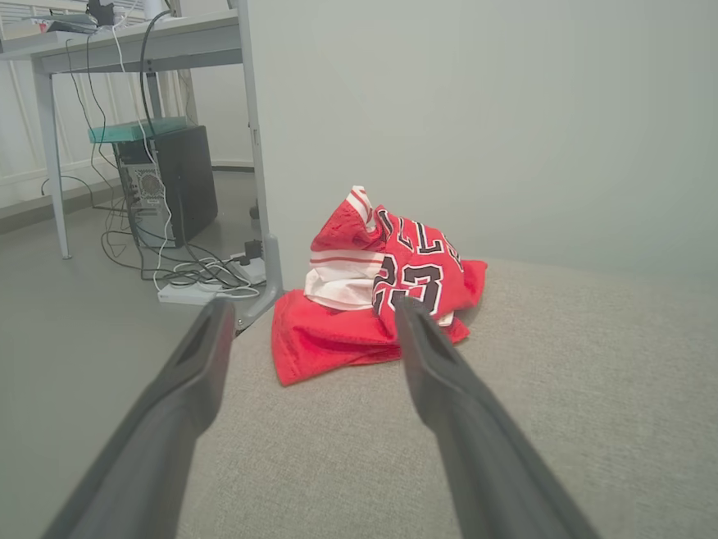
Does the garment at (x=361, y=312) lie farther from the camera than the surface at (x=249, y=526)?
yes

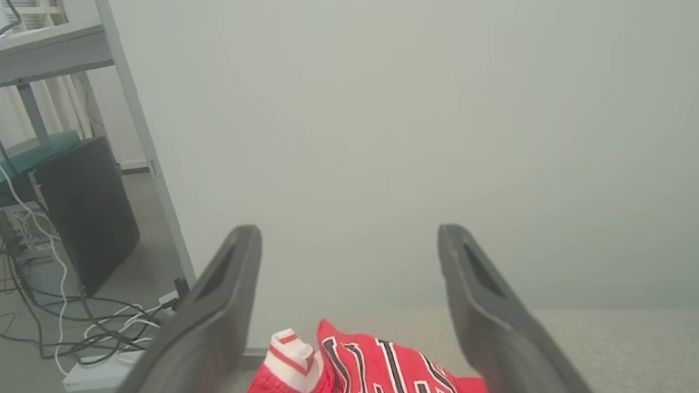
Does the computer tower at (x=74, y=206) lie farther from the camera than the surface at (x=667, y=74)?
yes

